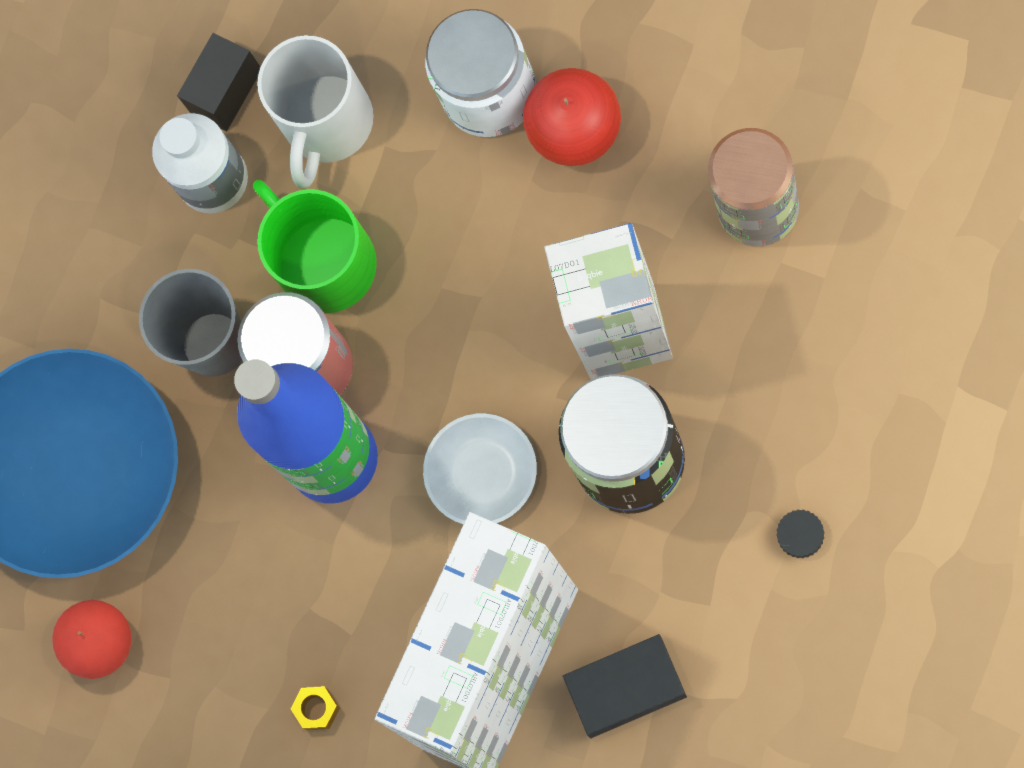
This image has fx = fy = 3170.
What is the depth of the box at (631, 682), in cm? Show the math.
Real size ≈ 8.4 cm
Opposite edges: (575, 707), (673, 665)
Size in pixels = √((673 - 575)² + (707 - 665)²) = 107 px
Depth = focal length · real size / size in pixels = 3170 · 8.4 / 107 = 248.9 cm
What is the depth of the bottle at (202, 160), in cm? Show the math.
Real size ≈ 6.0 cm
Opposite edges: (171, 186), (228, 140)
Size in pixels = √((228 - 171)² + (186 - 140)²) = 73 px
Depth = focal length · real size / size in pixels = 3170 · 6.0 / 73 = 260.5 cm
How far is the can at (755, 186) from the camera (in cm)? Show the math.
Real size ≈ 6.3 cm
Opposite edges: (714, 197), (794, 177)
Size in pixels = √((794 - 714)² + (197 - 177)²) = 82 px
Depth = focal length · real size / size in pixels = 3170 · 6.3 / 82 = 243.5 cm
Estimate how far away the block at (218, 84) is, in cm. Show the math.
Real size ≈ 6.5 cm
Opposite edges: (201, 114), (240, 46)
Size in pixels = √((240 - 201)² + (114 - 46)²) = 78 px
Depth = focal length · real size / size in pixels = 3170 · 6.5 / 78 = 264.2 cm
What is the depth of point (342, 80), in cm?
264.1
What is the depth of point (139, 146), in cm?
265.7
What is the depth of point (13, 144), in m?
2.67
